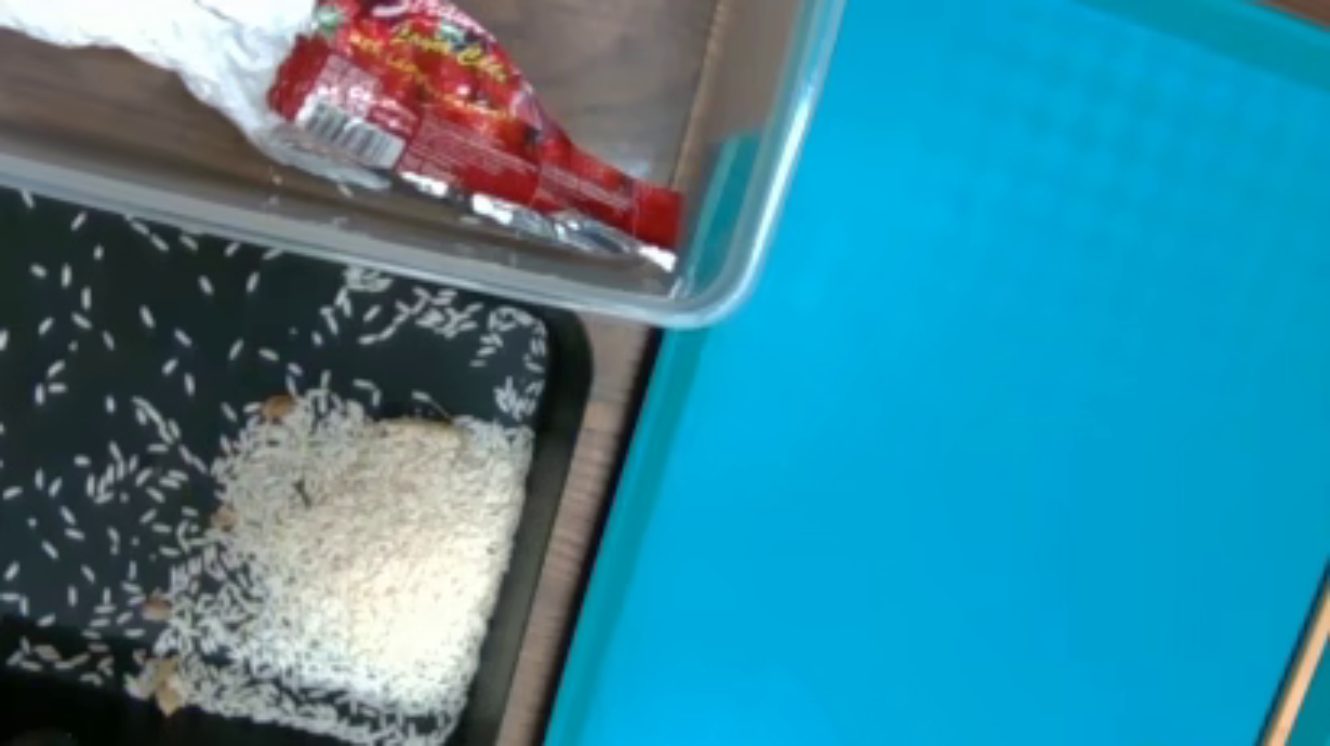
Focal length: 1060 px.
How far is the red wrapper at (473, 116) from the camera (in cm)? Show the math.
Actual size ≈ 12.4 cm
Endpoints: (313, 33), (679, 223)
Size in pixels = √((679 - 313)² + (223 - 33)²) = 412 px
Depth = focal length · actual size / size in pixels = 1060 · 12.4 / 412 = 31.9 cm
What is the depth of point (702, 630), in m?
0.387
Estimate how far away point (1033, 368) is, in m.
0.385
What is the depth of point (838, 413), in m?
0.379
